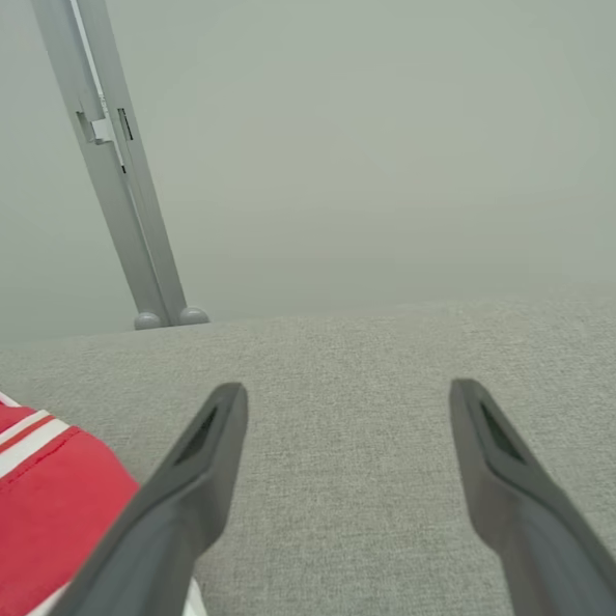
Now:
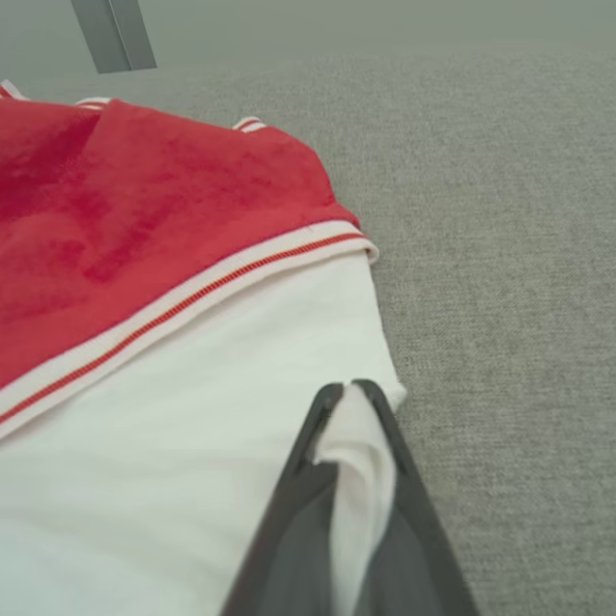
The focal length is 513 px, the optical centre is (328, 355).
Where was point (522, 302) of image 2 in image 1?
[480, 595]
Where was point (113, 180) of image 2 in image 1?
hidden
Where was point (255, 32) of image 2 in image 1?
[267, 268]
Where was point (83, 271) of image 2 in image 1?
hidden
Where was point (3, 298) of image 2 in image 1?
hidden
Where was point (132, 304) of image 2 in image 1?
hidden
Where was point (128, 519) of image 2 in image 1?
out of view
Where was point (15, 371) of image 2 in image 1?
out of view
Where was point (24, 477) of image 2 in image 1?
out of view
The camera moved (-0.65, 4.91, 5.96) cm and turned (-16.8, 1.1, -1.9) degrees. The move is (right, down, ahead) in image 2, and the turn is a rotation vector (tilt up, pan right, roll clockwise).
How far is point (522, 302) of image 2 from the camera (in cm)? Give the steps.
In image 1: (480, 595)
Lens distortion: small
Corrected for the turn = (480, 595) rotated by (16.8, -1.1, 1.9) degrees = (452, 433)
Disparity in y = 433 - 302 = 131 px
Pixels from centre = 433 - 355 = 78 px
Depth = (focal length * move down - pixels from centre * move ahead) / disparity = (513 * 4.91 - 78 * 5.96) / 131 = (2518.83 - 464.88) / 131 = 2053.95 / 131 = 15.7 cm
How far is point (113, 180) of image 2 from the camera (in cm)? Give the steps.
In image 1: hidden, so can't triangulate
Estimated depth ≈ 16.5 cm
